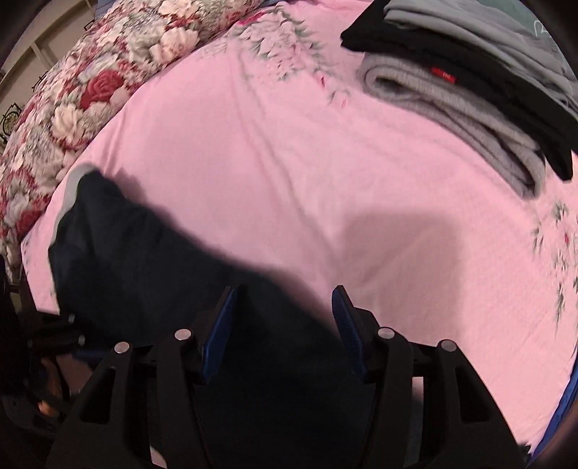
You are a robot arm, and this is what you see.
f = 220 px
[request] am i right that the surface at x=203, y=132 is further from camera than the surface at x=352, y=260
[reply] yes
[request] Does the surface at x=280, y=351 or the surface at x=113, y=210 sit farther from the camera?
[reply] surface at x=113, y=210
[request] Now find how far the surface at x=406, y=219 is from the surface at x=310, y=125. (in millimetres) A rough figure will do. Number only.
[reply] 117
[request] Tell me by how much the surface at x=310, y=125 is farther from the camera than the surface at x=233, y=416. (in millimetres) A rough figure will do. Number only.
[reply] 78
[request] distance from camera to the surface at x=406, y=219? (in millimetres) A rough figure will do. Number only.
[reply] 151
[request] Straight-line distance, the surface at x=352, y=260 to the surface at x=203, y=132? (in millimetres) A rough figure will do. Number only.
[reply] 190
